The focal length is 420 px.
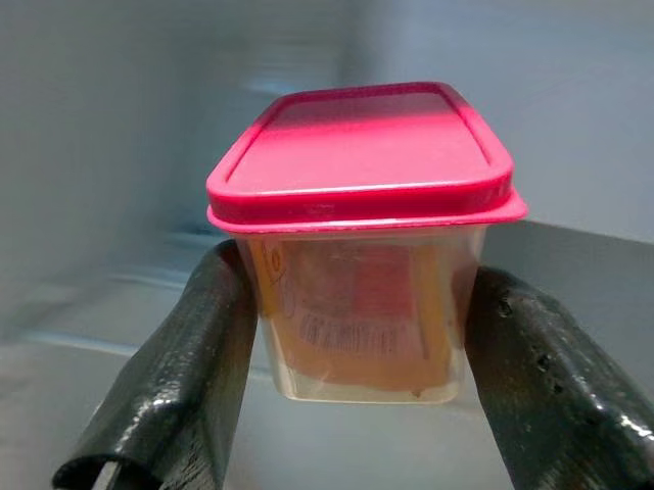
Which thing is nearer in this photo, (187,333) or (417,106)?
(187,333)

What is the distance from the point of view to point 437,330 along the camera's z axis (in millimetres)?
92

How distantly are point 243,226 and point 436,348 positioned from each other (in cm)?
5.4

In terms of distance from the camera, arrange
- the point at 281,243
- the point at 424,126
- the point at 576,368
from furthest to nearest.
the point at 424,126 > the point at 281,243 > the point at 576,368

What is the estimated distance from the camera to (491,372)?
0.081 meters

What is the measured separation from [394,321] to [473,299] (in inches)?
0.71

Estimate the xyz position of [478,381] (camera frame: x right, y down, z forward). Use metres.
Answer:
(0.033, 0.031, 0.089)

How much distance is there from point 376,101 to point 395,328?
7.2 centimetres

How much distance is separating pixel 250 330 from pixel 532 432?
5.8 centimetres

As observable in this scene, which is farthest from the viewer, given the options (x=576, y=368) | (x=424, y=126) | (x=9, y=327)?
(x=9, y=327)

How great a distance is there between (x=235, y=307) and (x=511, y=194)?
5.5 cm

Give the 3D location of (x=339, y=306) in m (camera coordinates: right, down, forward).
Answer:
(0.003, 0.015, 0.094)

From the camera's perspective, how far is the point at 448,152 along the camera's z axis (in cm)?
8.5

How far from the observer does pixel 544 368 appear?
0.209 ft

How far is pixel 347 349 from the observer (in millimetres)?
104

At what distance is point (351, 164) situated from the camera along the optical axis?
3.32 inches

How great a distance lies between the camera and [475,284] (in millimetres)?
89

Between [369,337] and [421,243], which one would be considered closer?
[421,243]

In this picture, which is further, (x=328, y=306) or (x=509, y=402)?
(x=328, y=306)

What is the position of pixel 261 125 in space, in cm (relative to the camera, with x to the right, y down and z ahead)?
(-1.9, -3.3, 11.7)

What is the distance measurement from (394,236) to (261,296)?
0.036 meters

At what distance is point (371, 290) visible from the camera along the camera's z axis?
89 millimetres

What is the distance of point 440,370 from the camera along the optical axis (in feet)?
0.339
